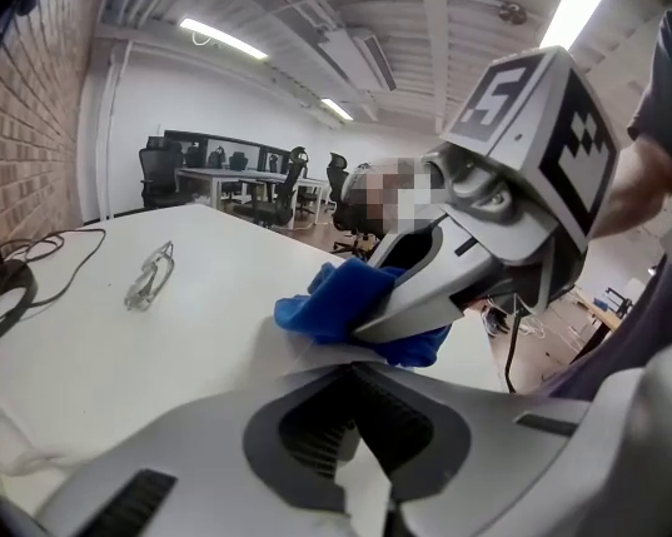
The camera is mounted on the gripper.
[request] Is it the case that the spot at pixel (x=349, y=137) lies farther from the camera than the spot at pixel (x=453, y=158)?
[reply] yes
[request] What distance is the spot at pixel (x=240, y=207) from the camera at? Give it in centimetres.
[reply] 187.8 centimeters
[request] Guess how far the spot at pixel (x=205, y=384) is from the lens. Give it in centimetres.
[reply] 11.1 centimeters
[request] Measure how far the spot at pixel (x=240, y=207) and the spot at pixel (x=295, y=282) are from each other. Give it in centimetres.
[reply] 200.8 centimeters
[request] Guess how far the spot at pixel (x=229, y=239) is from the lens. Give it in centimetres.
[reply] 33.5 centimeters
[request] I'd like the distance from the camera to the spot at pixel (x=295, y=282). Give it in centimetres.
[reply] 25.4 centimeters
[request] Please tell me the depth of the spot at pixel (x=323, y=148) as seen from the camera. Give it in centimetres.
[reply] 471.5 centimeters
